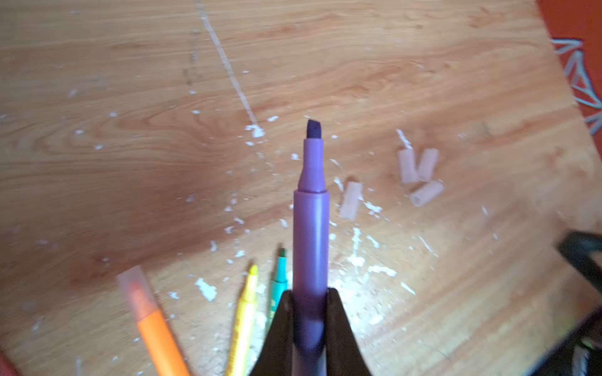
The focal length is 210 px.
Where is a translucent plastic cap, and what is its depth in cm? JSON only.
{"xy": [134, 287], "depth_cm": 16.4}
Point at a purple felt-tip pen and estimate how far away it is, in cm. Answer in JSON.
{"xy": [314, 225], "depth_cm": 7.0}
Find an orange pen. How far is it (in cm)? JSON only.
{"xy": [161, 346], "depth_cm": 15.7}
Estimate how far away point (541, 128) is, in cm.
33.3
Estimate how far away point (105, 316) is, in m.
0.157
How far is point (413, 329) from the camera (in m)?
0.222
